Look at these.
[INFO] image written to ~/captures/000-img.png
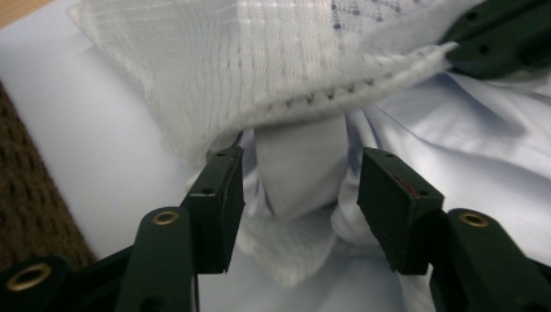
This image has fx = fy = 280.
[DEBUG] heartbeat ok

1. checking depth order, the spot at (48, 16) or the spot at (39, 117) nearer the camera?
The spot at (39, 117).
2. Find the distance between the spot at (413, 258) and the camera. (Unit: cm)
About 6.9 cm.
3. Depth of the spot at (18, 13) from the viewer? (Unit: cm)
About 26.4 cm.
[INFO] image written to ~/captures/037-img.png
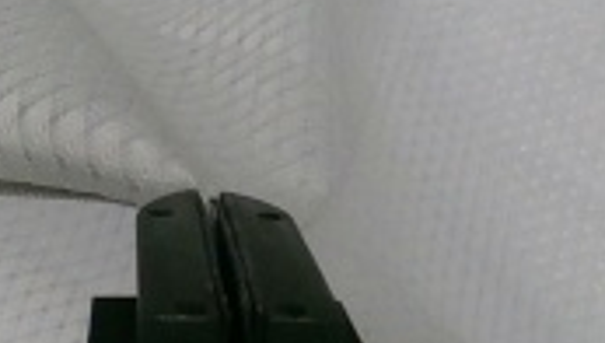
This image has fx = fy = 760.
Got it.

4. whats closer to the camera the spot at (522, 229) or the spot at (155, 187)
The spot at (155, 187).
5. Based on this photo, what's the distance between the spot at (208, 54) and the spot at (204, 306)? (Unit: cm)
About 17.6 cm.
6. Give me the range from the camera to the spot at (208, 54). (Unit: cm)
About 24.9 cm.
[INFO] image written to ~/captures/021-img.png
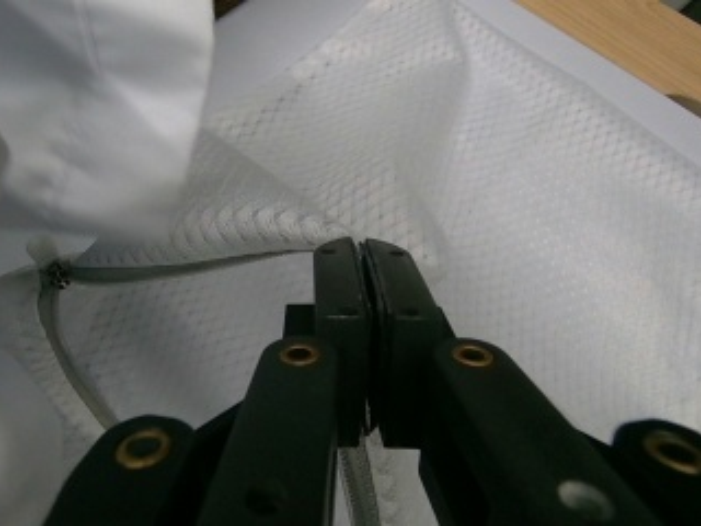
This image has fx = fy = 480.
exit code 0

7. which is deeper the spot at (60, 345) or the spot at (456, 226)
The spot at (456, 226).
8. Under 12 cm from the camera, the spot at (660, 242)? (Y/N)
N.
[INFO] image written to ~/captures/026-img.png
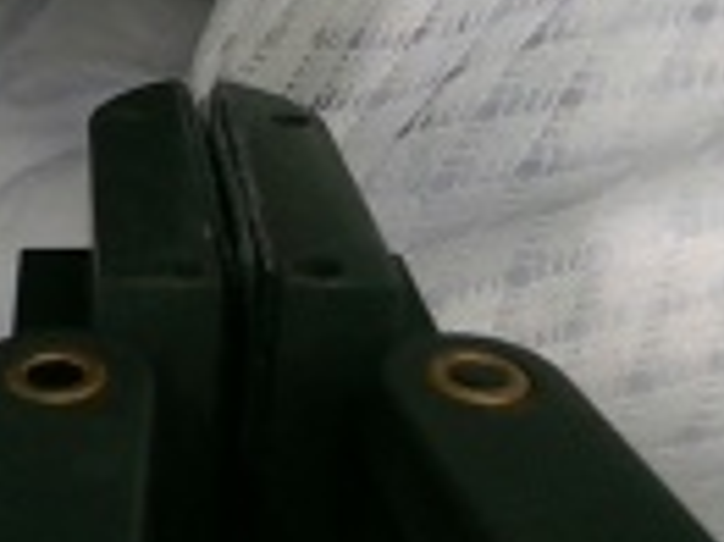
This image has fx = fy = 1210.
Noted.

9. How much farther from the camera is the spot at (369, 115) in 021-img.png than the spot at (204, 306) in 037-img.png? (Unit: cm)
19.4 cm.
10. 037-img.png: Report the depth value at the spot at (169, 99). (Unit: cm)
About 23.9 cm.
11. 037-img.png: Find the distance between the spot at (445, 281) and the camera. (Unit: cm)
About 24.2 cm.
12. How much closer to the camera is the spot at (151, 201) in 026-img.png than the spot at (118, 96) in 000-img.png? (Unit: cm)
14.4 cm.
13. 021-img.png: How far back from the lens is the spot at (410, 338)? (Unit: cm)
About 7.9 cm.
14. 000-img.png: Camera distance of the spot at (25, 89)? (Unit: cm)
About 23.4 cm.
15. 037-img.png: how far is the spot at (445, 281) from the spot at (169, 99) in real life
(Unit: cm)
About 10.1 cm.
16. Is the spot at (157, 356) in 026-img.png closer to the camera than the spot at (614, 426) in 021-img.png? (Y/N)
Y.
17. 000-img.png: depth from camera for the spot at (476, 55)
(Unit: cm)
About 8.9 cm.
